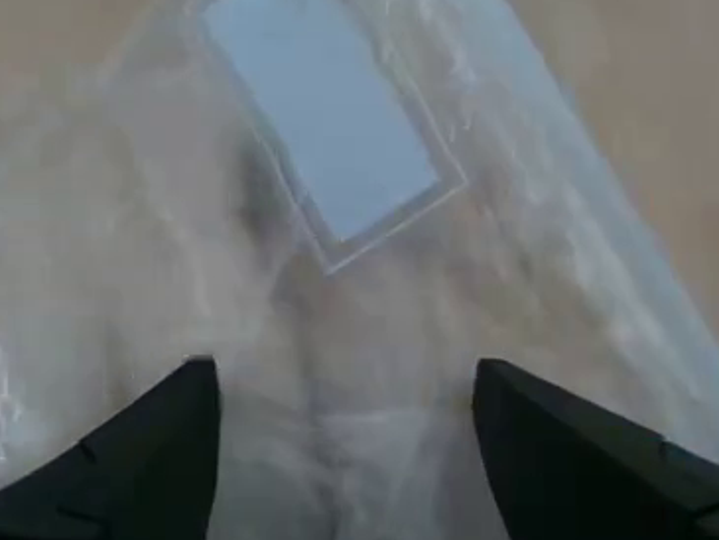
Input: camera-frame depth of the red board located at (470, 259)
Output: No red board visible.
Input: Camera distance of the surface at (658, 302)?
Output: 12.9 centimeters.
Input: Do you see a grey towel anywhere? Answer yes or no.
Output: No.
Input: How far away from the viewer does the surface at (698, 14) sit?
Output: 15.7 centimeters.
